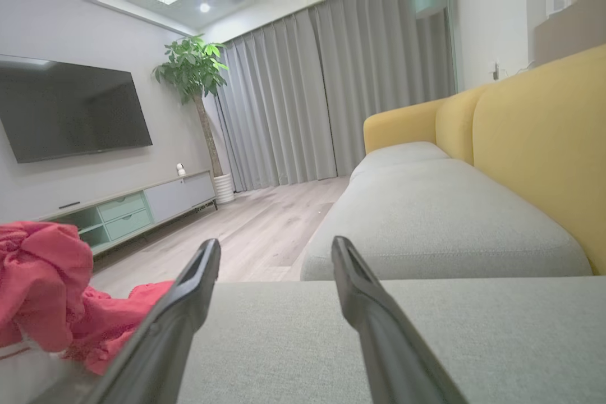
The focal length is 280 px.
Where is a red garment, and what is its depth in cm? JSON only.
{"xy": [16, 287], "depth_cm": 24.9}
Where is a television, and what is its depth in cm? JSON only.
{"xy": [66, 102], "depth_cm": 214.2}
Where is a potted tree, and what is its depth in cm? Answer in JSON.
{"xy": [191, 68], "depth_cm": 316.0}
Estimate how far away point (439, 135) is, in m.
2.221
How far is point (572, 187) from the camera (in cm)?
54.9
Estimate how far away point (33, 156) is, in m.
1.912
